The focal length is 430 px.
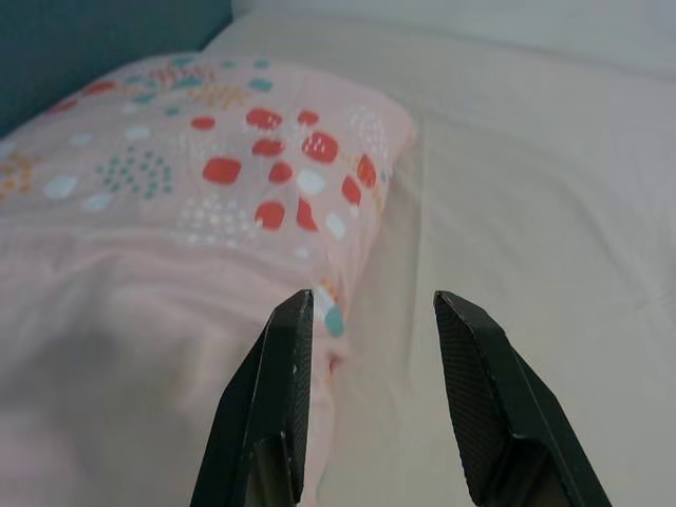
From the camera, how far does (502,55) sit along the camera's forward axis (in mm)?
794

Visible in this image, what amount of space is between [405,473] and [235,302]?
175mm

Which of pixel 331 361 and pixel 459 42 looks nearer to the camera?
pixel 331 361

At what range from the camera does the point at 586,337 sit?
1.298ft

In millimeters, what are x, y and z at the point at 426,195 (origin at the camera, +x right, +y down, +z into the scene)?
(101, -62, 497)

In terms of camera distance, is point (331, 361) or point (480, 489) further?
point (331, 361)

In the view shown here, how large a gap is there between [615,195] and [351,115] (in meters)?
0.348

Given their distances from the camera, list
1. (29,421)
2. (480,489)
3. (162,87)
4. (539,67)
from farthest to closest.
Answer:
(539,67) → (162,87) → (29,421) → (480,489)

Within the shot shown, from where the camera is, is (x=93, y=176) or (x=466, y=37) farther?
(x=466, y=37)

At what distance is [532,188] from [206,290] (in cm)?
41.9

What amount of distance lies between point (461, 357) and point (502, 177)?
1.597 feet

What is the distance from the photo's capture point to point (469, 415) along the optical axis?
8.5 centimetres

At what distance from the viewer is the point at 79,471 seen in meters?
0.208

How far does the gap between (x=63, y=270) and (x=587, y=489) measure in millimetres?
288

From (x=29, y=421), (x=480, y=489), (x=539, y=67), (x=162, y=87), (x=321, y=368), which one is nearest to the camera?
(x=480, y=489)

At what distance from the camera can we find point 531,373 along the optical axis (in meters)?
0.080

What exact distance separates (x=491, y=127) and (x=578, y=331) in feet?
1.048

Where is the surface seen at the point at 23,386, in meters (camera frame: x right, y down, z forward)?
(-0.163, 0.070, 0.224)

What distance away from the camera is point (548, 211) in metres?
0.500

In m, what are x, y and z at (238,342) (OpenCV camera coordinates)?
(-0.061, 0.056, 0.261)

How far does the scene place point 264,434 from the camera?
0.068 m

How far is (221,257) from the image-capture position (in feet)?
0.942

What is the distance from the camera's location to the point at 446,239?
1.498ft
